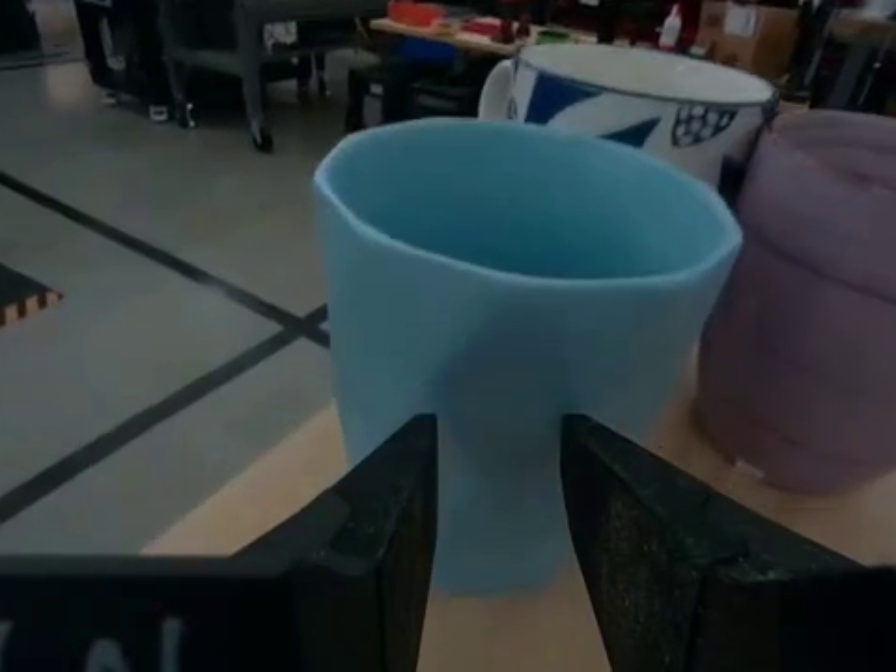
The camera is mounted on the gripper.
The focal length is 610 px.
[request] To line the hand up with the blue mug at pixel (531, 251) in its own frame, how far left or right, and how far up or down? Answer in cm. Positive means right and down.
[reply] +1.1, -2.2
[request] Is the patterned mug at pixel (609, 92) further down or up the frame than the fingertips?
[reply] Up.
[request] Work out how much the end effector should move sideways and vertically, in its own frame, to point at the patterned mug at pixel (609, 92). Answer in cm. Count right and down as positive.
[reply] +3.4, -6.4
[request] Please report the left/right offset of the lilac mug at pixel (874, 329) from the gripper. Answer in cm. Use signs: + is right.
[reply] +9.8
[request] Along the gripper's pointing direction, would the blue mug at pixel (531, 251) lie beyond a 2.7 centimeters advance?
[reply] Yes.
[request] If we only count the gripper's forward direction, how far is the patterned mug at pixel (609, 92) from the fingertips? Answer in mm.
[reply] 90
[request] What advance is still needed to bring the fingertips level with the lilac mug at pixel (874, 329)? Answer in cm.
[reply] 4.9
